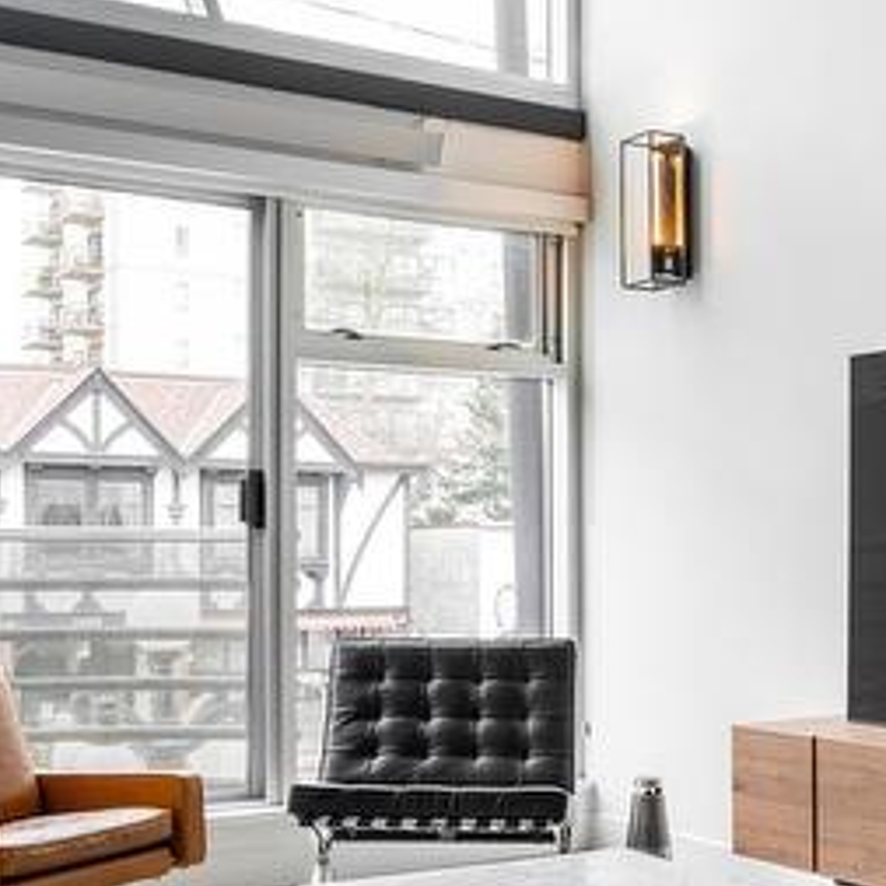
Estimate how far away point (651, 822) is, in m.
4.457
